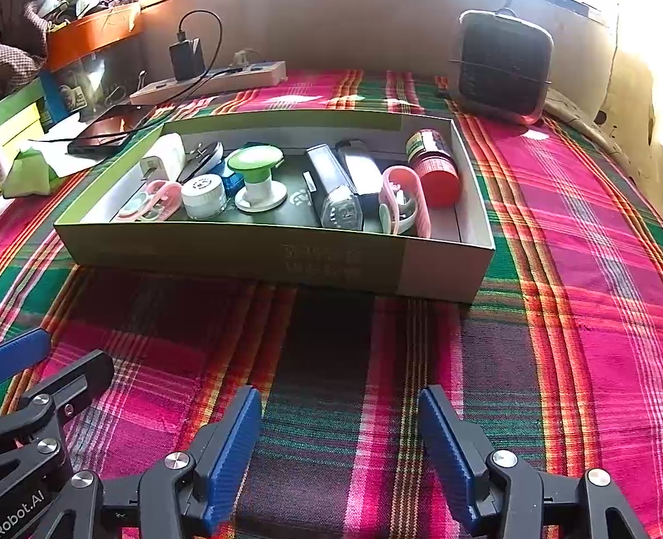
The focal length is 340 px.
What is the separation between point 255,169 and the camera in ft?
0.601

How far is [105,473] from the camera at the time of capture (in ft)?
0.315

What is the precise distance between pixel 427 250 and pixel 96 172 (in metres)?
0.340

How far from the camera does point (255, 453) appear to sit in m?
0.107

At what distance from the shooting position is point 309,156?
0.658 ft

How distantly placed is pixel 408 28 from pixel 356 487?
614mm

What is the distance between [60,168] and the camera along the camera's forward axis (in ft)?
0.828

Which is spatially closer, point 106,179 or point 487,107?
point 106,179

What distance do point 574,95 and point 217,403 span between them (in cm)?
67.7

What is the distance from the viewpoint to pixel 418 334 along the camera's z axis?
14.1 centimetres

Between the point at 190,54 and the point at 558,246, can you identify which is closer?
the point at 558,246

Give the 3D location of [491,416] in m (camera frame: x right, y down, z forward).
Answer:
(0.063, 0.056, 0.113)

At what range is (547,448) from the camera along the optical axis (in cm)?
10.0

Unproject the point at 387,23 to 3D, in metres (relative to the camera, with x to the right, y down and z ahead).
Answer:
(0.090, -0.421, 0.460)

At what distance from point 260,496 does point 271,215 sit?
0.501ft

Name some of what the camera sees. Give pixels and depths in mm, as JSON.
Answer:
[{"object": "white jar", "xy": [205, 196], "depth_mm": 190}, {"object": "red-capped bottle", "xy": [436, 170], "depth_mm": 180}, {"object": "green-topped spool", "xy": [258, 176], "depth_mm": 192}, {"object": "shallow green cardboard box", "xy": [283, 261], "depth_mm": 150}, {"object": "small heater", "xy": [501, 65], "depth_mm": 297}]

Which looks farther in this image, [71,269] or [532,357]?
[71,269]

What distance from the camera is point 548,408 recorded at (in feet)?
0.366
